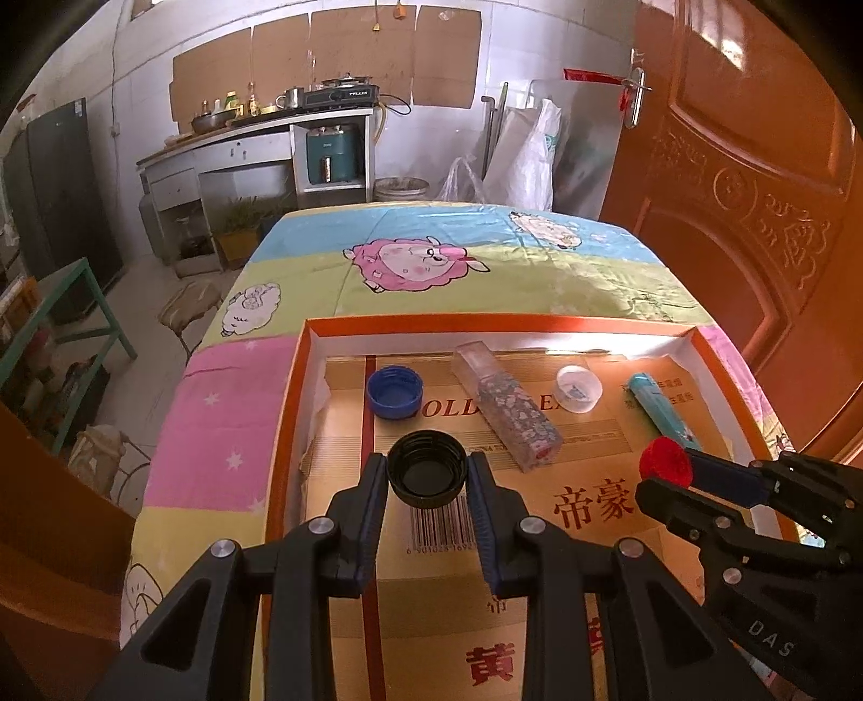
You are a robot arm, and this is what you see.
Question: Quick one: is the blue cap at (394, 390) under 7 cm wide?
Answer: yes

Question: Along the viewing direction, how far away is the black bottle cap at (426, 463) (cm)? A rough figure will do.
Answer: That's 13 cm.

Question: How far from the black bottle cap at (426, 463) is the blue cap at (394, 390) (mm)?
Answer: I'd say 63 mm.

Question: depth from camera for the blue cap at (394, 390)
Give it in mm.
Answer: Its depth is about 180 mm.

